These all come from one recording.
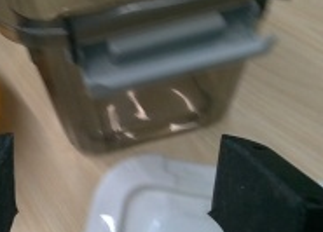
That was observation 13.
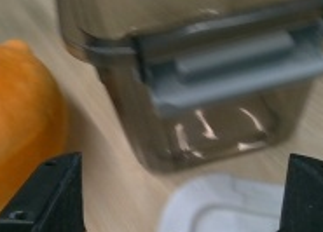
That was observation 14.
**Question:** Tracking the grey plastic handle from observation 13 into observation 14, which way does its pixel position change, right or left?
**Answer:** right

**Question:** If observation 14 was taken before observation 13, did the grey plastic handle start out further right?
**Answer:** yes

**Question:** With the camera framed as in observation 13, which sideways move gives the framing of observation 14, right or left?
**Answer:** left

